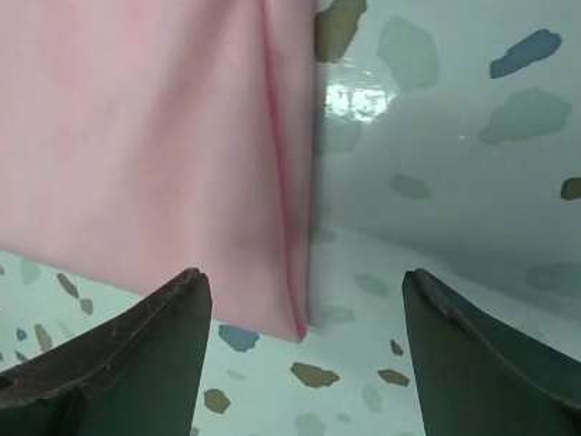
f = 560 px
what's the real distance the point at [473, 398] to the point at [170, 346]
A straight line from the point at [473, 398] to the point at [170, 346] would be 5.6 cm long.
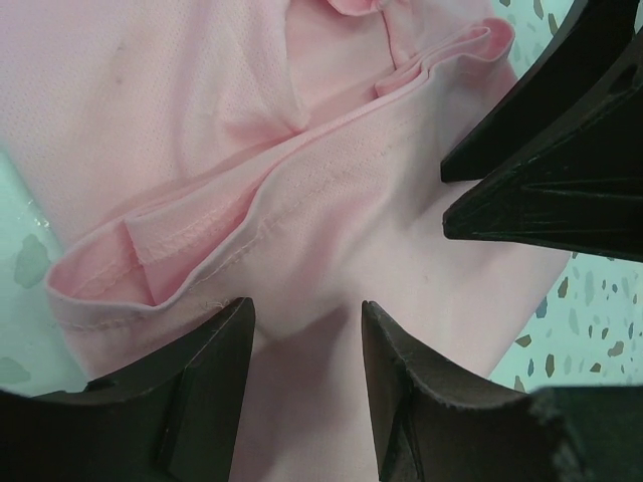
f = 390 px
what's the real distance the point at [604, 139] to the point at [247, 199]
A straight line from the point at [604, 139] to the point at [247, 199] would be 12.4 cm long.
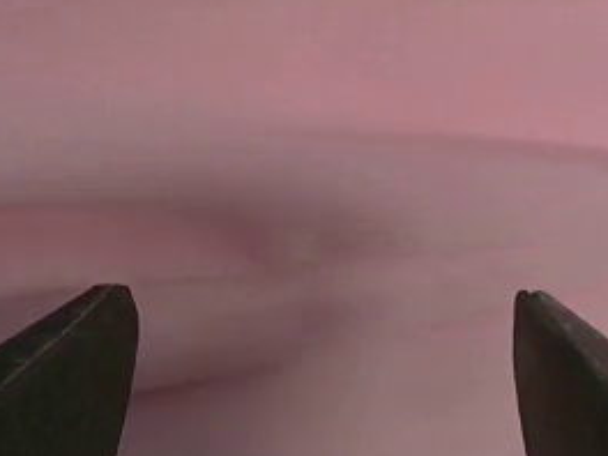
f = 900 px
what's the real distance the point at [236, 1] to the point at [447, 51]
A straight line from the point at [236, 1] to the point at [447, 51] would be 4.9 cm long.
